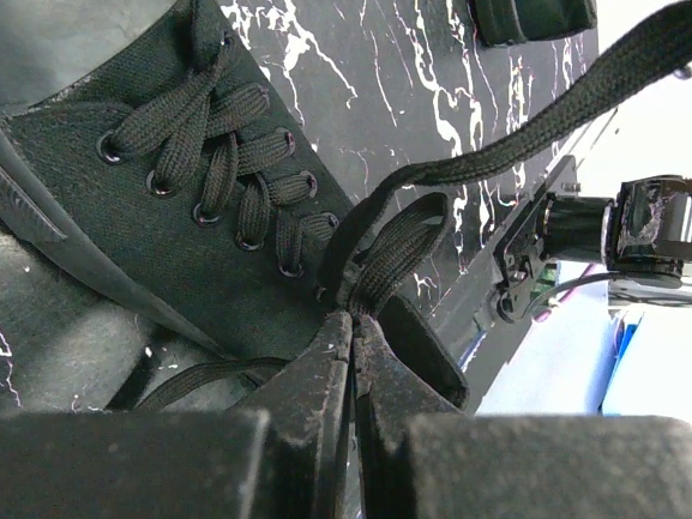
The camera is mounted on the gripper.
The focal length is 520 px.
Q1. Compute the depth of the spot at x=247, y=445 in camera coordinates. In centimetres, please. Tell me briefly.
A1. The spot at x=247, y=445 sits about 3.6cm away.

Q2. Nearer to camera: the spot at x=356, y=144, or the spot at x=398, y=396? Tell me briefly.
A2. The spot at x=398, y=396 is nearer.

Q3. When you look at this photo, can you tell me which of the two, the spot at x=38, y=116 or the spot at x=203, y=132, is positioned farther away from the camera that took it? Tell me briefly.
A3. The spot at x=203, y=132 is more distant.

